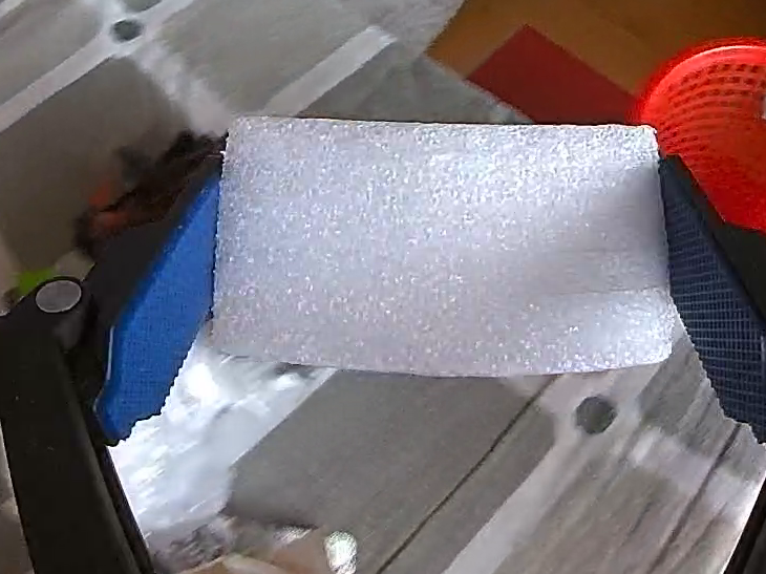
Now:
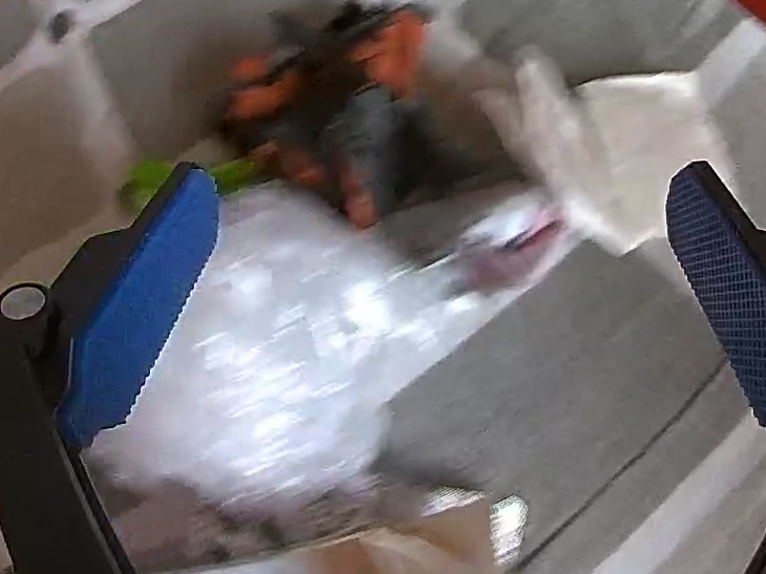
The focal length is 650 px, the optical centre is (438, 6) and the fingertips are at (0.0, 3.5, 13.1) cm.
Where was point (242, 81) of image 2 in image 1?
[95, 207]
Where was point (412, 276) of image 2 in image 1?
[243, 359]
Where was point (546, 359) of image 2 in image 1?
[362, 423]
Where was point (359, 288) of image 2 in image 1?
[198, 368]
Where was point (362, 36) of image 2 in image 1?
[194, 163]
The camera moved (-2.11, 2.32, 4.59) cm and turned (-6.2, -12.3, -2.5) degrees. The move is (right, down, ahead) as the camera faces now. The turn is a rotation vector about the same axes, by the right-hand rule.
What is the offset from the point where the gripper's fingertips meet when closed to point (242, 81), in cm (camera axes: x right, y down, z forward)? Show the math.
Match in image 1: (95, 207)
Lens distortion: too large to triangulate
Estimated depth ~ 20.2 cm
Right of the camera ~ -6.3 cm
Down from the camera ~ 2.4 cm
Offset = (right, down, depth) - fingertips = (-6.3, 2.4, 20.2) - (0.0, 3.5, 13.1) = (-6.3, -1.1, 7.1) cm
Would the fingertips close on that exact spot? no
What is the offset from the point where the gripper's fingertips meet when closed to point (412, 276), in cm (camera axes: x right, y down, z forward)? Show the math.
Match in image 1: (243, 359)
Lens distortion: too large to triangulate
Estimated depth ~ 16.1 cm
Right of the camera ~ -0.7 cm
Down from the camera ~ 7.1 cm
Offset = (right, down, depth) - fingertips = (-0.7, 7.1, 16.1) - (0.0, 3.5, 13.1) = (-0.7, 3.6, 3.0) cm
Would the fingertips close on that exact spot? no
